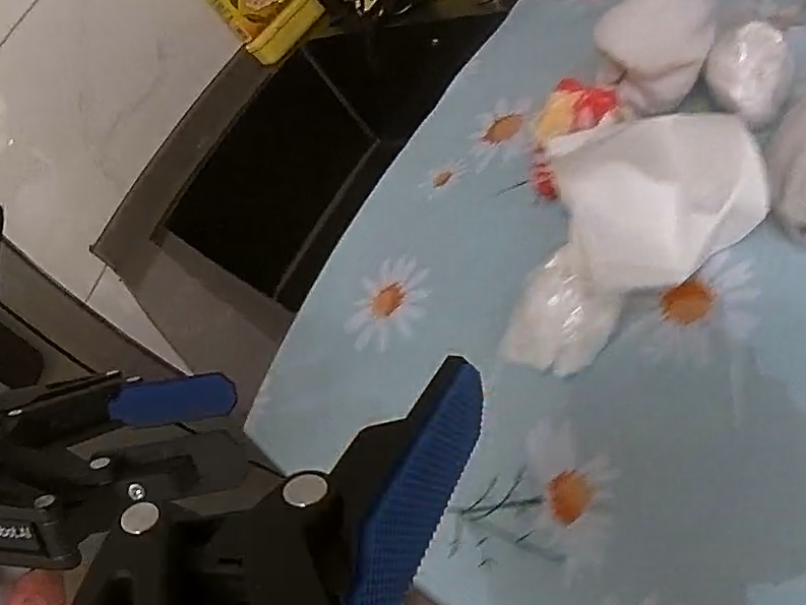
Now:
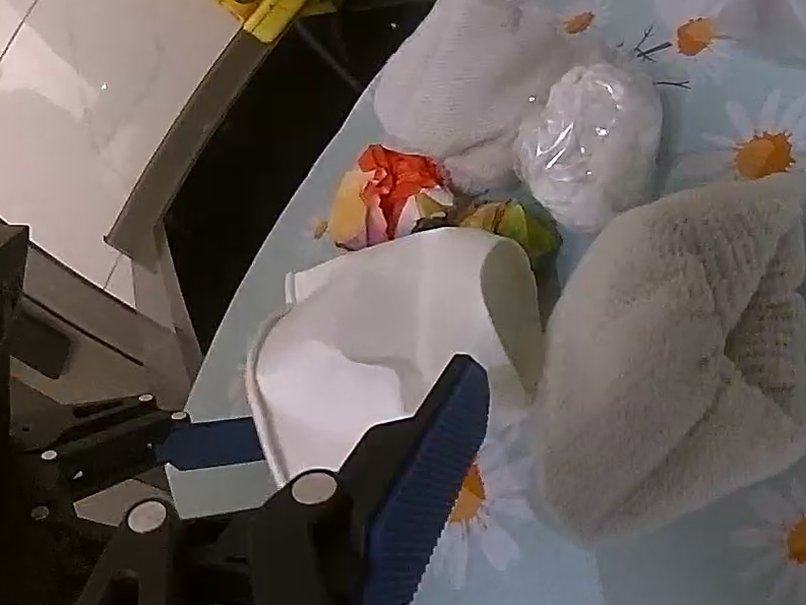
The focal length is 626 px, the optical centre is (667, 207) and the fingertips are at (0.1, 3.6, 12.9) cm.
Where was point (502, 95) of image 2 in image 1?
[701, 36]
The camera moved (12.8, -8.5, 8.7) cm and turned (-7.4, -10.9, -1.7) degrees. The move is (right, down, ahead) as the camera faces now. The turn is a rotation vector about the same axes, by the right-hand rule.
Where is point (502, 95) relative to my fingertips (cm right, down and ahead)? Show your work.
In image 1: (701, 36)
Lens distortion: small
With the camera's turn undone = (701, 36) rotated by (7.4, 10.9, 1.7) degrees = (835, -59)
Disparity in x = 835 - 502 = 333 px
Pixels from centre = 835 - 667 = 168 px
Depth = (focal length · move right - pixels from centre · move ahead) / disparity = (626 · 12.8 - 168 · 8.7) / 333 = (8012.8 - 1461.6) / 333 = 6551.2 / 333 = 19.7 cm
Right of the camera ≈ -5.4 cm
Down from the camera ≈ -3.7 cm
Offset = (right, down, depth) - fingertips = (-5.4, -3.7, 19.7) - (0.1, 3.6, 12.9) = (-5.5, -7.3, 6.8) cm
Is that point where the fingertips would close? no
